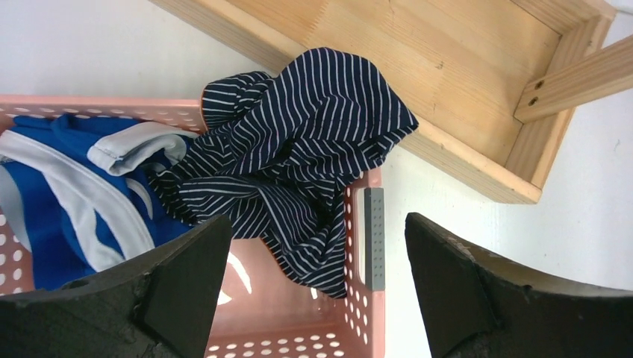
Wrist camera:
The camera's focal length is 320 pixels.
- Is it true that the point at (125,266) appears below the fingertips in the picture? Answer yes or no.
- yes
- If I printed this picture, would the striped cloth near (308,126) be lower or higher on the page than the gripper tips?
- higher
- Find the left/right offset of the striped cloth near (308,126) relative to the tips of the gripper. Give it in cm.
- 0.7 cm to the left
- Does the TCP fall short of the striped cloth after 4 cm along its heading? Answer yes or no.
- yes
